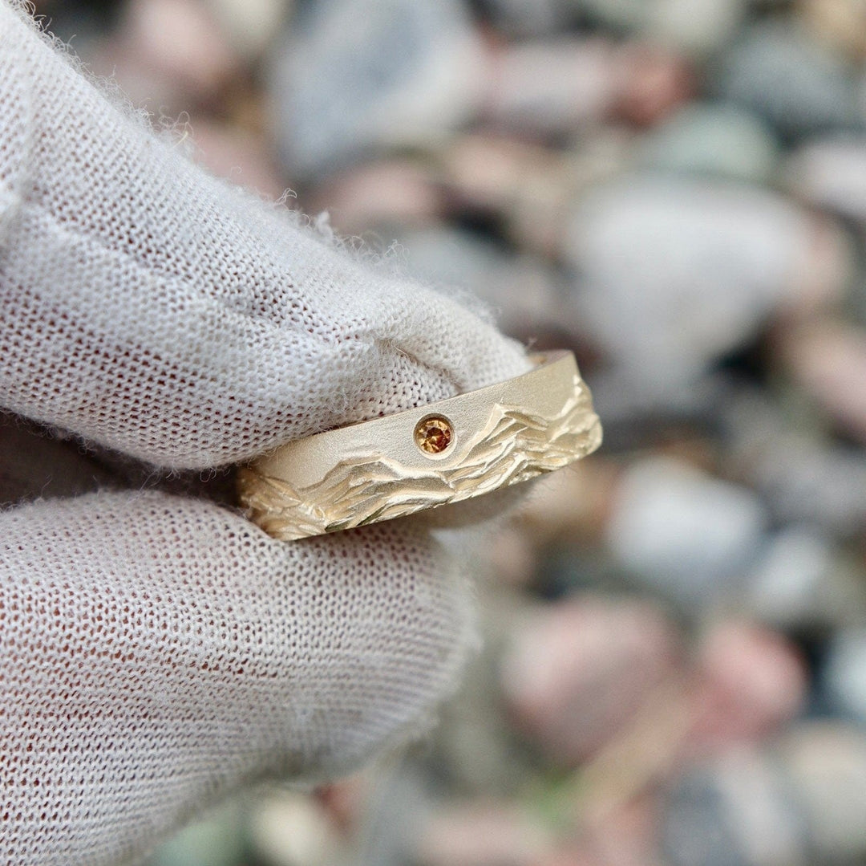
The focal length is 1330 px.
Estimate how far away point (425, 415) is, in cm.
8.5
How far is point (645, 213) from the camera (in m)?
0.163
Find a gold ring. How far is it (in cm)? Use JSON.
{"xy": [425, 454], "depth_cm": 8.4}
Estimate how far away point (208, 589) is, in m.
0.085
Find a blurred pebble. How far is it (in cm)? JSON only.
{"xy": [690, 270], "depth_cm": 16.2}
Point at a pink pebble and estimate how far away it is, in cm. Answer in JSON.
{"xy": [585, 672], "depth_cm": 15.2}
